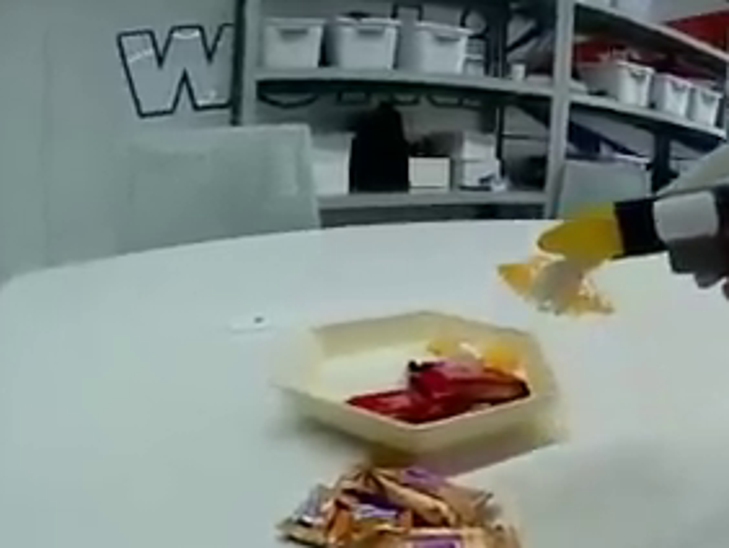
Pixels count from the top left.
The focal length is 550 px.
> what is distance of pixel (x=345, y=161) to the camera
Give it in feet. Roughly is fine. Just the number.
9
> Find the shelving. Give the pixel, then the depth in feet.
(x=451, y=78), 8 feet
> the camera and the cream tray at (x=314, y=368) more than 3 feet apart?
Nope
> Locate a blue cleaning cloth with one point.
Not in frame
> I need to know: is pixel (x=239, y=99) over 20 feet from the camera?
Nope
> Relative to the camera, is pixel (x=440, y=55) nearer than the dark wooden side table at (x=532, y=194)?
Not visible
